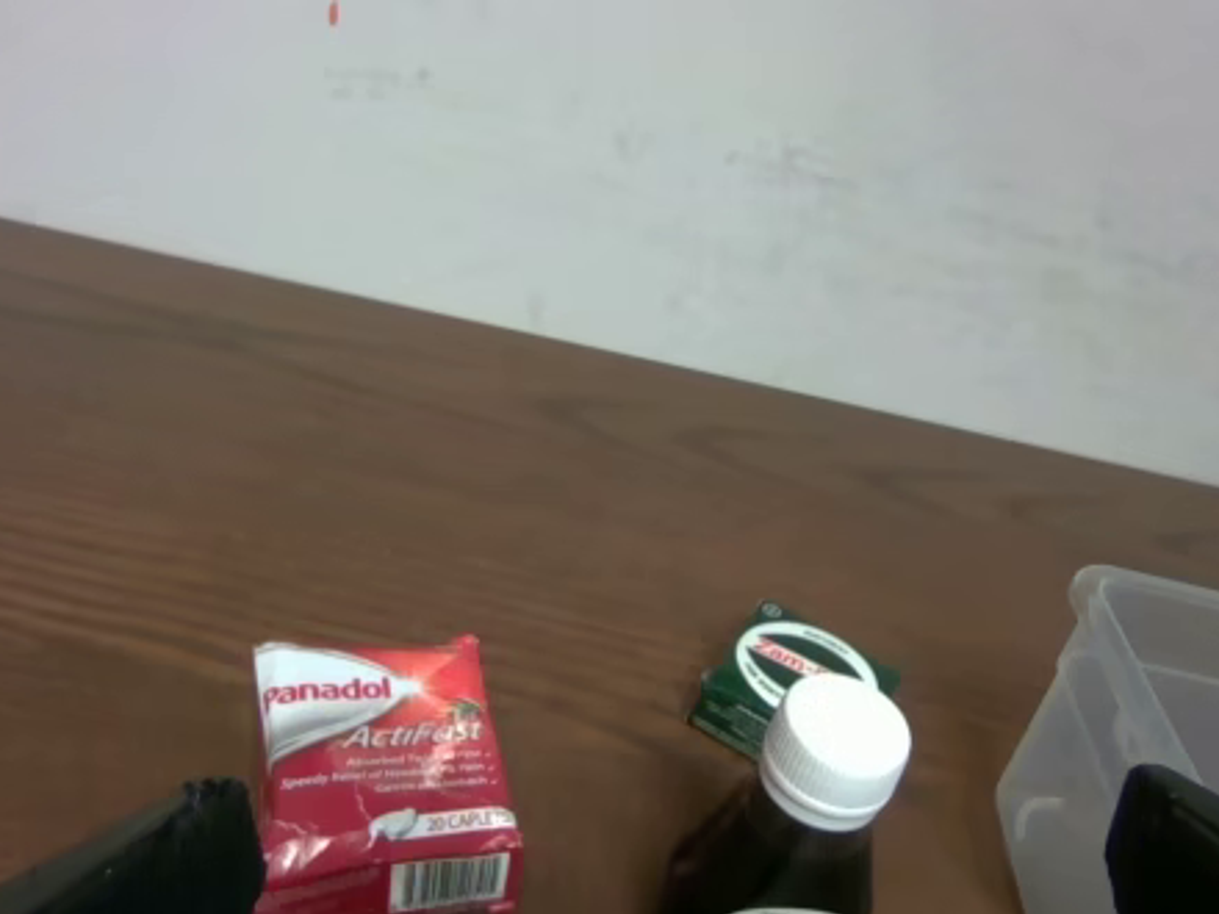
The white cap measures 2.9 cm across.
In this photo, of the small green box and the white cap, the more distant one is the small green box.
